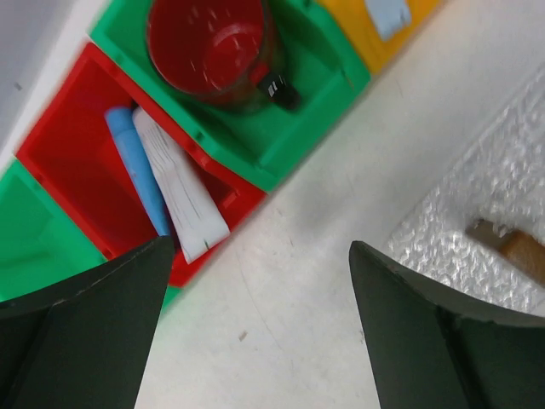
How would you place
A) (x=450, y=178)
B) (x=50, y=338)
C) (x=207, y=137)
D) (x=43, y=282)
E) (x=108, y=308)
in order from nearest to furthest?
1. (x=50, y=338)
2. (x=108, y=308)
3. (x=207, y=137)
4. (x=450, y=178)
5. (x=43, y=282)

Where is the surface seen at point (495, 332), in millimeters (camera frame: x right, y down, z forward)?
(36, 20, 53)

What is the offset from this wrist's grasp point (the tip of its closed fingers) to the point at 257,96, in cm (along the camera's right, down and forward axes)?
(-0.5, -10.1, 10.4)

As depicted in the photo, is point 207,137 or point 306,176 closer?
point 207,137

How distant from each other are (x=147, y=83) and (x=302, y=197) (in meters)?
0.15

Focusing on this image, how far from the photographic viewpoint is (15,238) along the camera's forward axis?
35.0 centimetres

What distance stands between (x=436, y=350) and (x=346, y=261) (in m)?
0.23

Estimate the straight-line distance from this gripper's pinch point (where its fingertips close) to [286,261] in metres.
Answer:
0.16

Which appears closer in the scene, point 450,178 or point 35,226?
point 450,178

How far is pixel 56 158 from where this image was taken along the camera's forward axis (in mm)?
306

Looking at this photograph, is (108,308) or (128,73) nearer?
(108,308)

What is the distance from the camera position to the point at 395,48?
0.24m

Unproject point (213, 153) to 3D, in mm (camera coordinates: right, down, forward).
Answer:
(-40, -38, 236)

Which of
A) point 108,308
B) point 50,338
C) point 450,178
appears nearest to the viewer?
point 50,338

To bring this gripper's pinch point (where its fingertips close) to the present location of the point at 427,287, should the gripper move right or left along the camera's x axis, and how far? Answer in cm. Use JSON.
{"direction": "right", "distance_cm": 4.8}

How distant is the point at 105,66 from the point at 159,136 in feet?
0.22

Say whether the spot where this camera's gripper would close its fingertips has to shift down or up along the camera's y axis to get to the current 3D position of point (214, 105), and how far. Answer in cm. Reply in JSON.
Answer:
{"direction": "up", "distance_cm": 9.3}

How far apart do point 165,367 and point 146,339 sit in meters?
0.27

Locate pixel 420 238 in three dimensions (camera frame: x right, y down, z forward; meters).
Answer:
(0.124, 0.025, 0.276)

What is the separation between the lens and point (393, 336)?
9.5 centimetres

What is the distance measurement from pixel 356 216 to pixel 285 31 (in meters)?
0.17

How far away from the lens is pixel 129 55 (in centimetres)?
24.8

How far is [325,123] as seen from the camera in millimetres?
258

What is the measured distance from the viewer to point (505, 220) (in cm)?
25.9

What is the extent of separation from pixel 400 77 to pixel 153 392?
15.59 inches

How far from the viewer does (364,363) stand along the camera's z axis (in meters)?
0.30

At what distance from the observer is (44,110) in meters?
0.27
